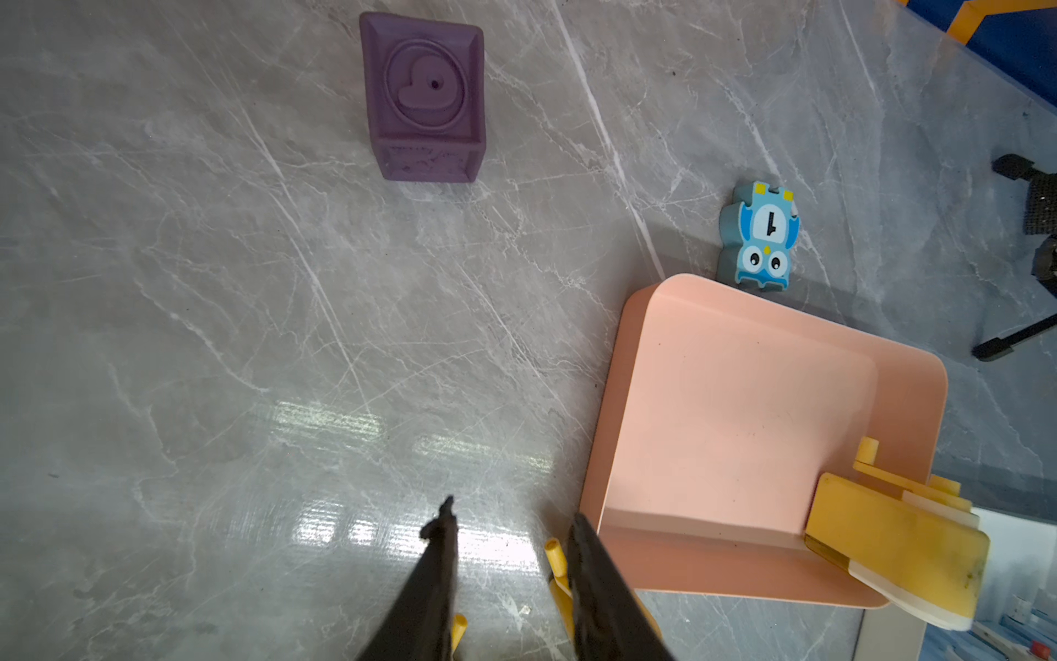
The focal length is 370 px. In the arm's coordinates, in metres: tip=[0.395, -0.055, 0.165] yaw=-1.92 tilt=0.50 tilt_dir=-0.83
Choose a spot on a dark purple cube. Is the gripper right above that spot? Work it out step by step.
Dark purple cube: pixel (424, 58)
Where the gripper would land: (461, 402)
Error right in the picture: about -0.021 m
Error up in the picture: about 0.166 m
Picture right, in the arm's axes = (cos(yaw), sin(yaw)) = (cos(-1.92), sin(-1.92)) = (-0.342, -0.940)
Picture up, in the arm's axes = (-sin(yaw), cos(yaw)) = (0.940, -0.342)
Move = error right * picture right + error up * picture up = -0.021 * (-0.342, -0.940) + 0.166 * (0.940, -0.342) = (0.163, -0.037) m
New position = tip + move = (0.395, -0.055) + (0.163, -0.037) = (0.558, -0.092) m
Distance to move = sqrt(0.163^2 + (-0.037)^2) = 0.167 m
Lined up (within 0.02 m)? 0.167 >= 0.02, so no
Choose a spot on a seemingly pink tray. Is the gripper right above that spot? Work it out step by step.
Seemingly pink tray: pixel (750, 391)
Where the gripper would land: (461, 402)
Error right in the picture: about 0.225 m
Error up in the picture: about -0.005 m, after correcting for the viewing angle (in raw pixels, the point is above the landing spot)
Picture right, in the arm's axes = (cos(yaw), sin(yaw)) = (cos(-1.92), sin(-1.92)) = (-0.342, -0.940)
Picture up, in the arm's axes = (-sin(yaw), cos(yaw)) = (0.940, -0.342)
Move = error right * picture right + error up * picture up = 0.225 * (-0.342, -0.940) + (-0.005) * (0.940, -0.342) = (-0.082, -0.210) m
New position = tip + move = (0.395, -0.055) + (-0.082, -0.210) = (0.313, -0.265) m
Distance to move = sqrt((-0.082)^2 + (-0.210)^2) = 0.225 m
Lined up (within 0.02 m)? 0.225 >= 0.02, so no
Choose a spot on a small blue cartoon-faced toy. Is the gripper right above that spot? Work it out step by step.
Small blue cartoon-faced toy: pixel (757, 221)
Where the gripper would land: (461, 402)
Error right in the picture: about 0.209 m
Error up in the picture: about 0.113 m
Picture right, in the arm's axes = (cos(yaw), sin(yaw)) = (cos(-1.92), sin(-1.92)) = (-0.342, -0.940)
Picture up, in the arm's axes = (-sin(yaw), cos(yaw)) = (0.940, -0.342)
Move = error right * picture right + error up * picture up = 0.209 * (-0.342, -0.940) + 0.113 * (0.940, -0.342) = (0.035, -0.235) m
New position = tip + move = (0.395, -0.055) + (0.035, -0.235) = (0.430, -0.290) m
Distance to move = sqrt(0.035^2 + (-0.235)^2) = 0.238 m
Lined up (within 0.02 m)? 0.238 >= 0.02, so no
